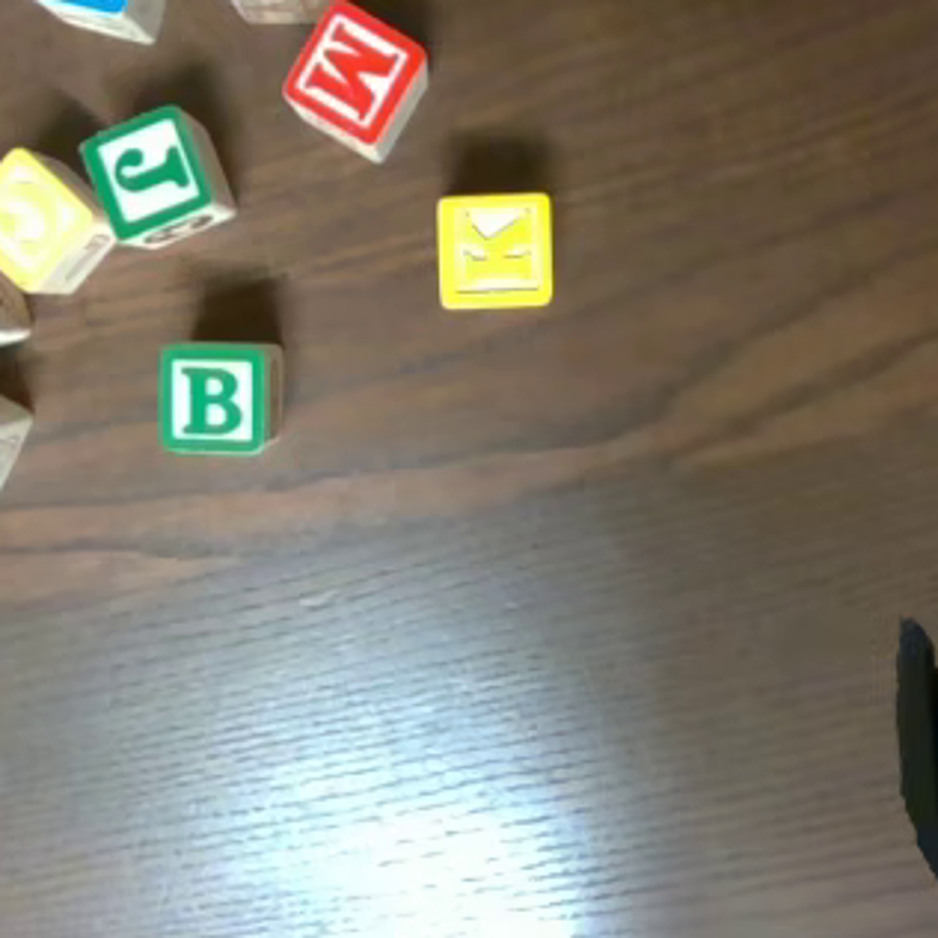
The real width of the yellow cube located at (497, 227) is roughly 30 mm.
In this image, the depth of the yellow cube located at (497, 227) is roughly 262 mm.
